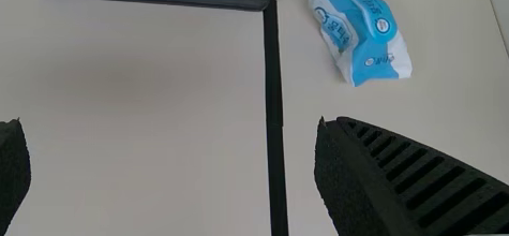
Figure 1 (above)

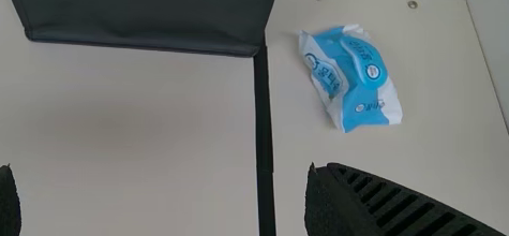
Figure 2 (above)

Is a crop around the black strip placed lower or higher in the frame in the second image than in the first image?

lower

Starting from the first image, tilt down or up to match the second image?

up

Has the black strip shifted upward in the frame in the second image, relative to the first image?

no

